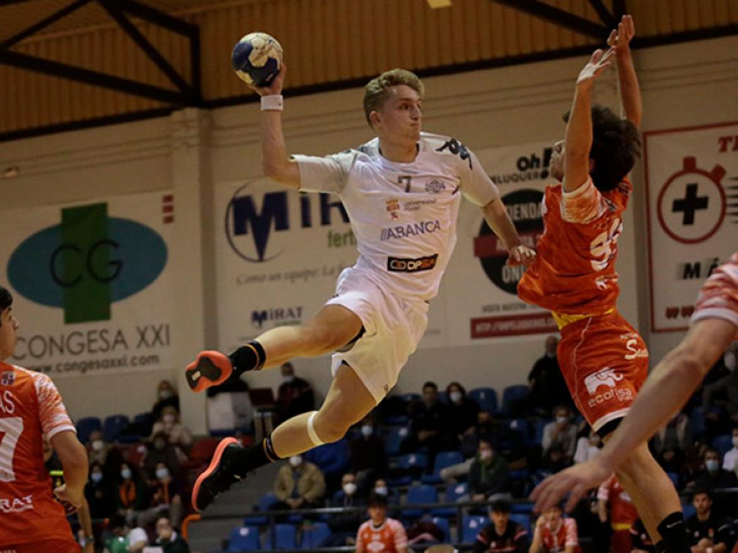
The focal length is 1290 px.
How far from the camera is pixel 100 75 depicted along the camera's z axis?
2208 centimetres

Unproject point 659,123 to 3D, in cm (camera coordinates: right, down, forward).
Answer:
(461, -242, 2048)

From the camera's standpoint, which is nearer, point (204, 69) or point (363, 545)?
point (363, 545)

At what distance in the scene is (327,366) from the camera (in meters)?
22.3

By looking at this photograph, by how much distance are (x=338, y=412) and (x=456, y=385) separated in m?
12.8

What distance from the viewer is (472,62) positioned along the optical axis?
2171 centimetres

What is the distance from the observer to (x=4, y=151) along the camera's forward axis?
1012 inches

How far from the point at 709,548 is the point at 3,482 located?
9894 mm

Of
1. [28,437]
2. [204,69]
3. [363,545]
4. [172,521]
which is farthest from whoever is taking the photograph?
[204,69]

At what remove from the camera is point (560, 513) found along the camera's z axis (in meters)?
15.3

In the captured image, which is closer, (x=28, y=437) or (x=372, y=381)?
(x=28, y=437)

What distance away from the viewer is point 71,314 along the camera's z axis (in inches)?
975

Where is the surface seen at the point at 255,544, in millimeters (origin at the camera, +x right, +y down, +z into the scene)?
(-1643, 3874, 18709)

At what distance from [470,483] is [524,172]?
232 inches

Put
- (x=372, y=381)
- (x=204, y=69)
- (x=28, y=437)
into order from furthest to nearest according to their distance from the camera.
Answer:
(x=204, y=69) > (x=372, y=381) > (x=28, y=437)

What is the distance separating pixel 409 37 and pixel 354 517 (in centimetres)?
841

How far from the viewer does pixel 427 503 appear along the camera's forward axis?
17.5 m

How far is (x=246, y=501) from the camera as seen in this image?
21.5 meters

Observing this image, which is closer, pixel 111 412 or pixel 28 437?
pixel 28 437

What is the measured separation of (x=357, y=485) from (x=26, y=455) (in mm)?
13057

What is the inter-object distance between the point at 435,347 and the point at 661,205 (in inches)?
176

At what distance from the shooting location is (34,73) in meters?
25.4

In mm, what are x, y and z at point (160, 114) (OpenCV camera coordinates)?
(-3903, -3035, 24217)
